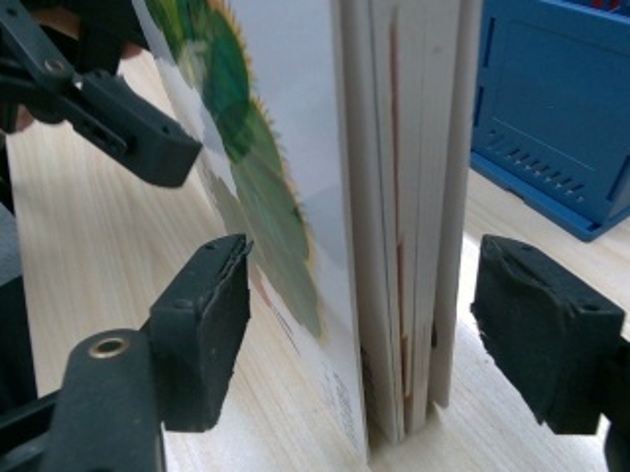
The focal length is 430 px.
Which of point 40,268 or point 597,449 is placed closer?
point 597,449

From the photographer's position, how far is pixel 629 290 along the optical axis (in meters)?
0.183

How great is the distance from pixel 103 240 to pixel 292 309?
0.495ft

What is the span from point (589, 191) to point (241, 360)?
7.03 inches

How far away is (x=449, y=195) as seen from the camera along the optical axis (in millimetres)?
91

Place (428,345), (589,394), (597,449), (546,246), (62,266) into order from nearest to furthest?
(589,394) < (428,345) < (597,449) < (546,246) < (62,266)

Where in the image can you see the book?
(400, 197)

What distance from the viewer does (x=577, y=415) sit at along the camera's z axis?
7.3cm

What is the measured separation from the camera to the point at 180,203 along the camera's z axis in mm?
266

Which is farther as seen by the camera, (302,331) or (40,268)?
(40,268)

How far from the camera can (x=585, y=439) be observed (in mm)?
145

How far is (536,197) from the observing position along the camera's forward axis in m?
0.221

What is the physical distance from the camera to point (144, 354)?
0.065 metres

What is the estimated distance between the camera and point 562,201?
0.705ft

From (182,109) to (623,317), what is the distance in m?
0.159

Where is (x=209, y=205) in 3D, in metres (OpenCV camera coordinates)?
(-0.064, -0.018, 0.260)

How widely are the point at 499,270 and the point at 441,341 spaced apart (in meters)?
0.036

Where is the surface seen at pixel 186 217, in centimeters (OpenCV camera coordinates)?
(-7.6, -1.1, 25.6)
